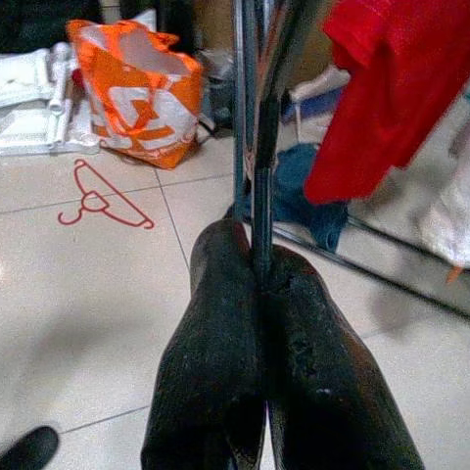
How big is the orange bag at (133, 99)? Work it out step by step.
Actual size ≈ 33.7 cm
Edge pixels: (132, 156), (135, 22)
Size in the image = √((135 − 132)² + (156 − 22)²) = 134 px
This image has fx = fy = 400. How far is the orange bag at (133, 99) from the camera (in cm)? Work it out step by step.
Distance = focal length × actual size / size in the image = 400 × 33.7 / 134 = 100.6 cm
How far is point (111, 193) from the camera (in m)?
1.054
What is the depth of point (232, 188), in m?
1.106
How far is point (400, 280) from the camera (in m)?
0.951
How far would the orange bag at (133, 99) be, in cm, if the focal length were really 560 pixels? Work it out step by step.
Distance = focal length × actual size / size in the image = 560 × 33.7 / 134 = 140.8 cm
